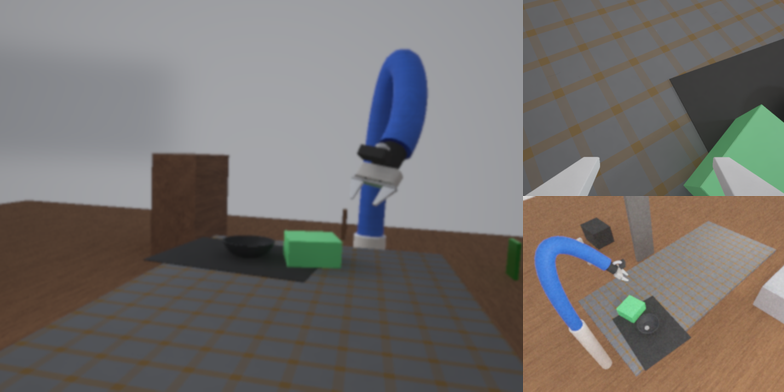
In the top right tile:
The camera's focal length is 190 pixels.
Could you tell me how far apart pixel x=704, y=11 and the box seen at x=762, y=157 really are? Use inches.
10.7
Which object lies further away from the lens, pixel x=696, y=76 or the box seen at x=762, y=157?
pixel x=696, y=76
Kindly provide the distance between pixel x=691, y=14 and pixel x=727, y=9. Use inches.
3.1
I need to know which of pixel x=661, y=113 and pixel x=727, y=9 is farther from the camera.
pixel x=727, y=9
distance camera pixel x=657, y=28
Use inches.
12.4
